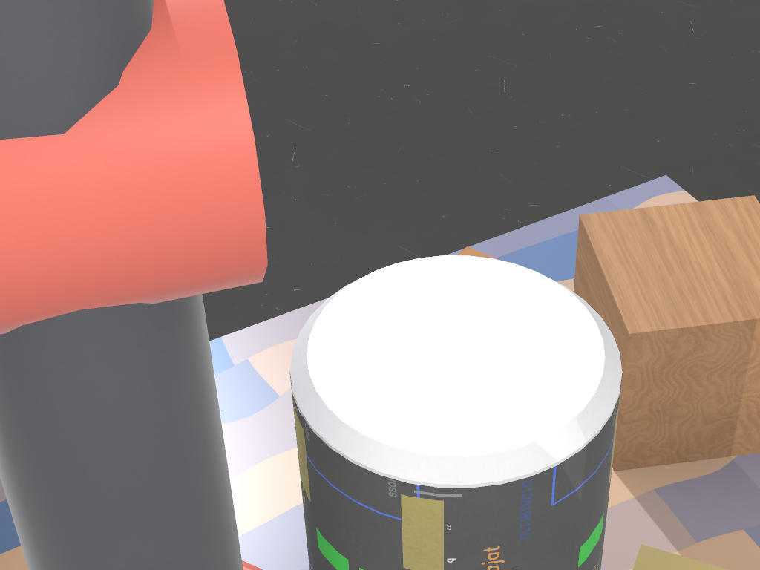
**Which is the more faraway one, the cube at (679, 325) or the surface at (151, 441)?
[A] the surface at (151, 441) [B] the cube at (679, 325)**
B

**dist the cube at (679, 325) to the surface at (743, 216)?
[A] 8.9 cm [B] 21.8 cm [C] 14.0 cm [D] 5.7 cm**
D

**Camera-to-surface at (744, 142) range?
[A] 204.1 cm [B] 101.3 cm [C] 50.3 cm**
A

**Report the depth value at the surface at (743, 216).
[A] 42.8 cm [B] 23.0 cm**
A

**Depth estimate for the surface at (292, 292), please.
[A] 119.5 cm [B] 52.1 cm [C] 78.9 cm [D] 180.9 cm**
D

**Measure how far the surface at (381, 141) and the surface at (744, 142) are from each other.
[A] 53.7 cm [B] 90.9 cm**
A

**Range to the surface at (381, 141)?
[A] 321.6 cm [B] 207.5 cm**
B

